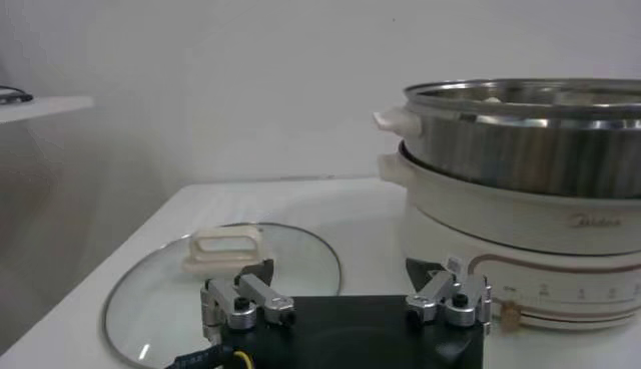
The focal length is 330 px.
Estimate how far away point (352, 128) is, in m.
0.715
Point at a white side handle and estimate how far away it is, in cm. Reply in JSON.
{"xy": [397, 120], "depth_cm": 35.3}
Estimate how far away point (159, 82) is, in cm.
67.5
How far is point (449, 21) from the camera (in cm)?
63.8
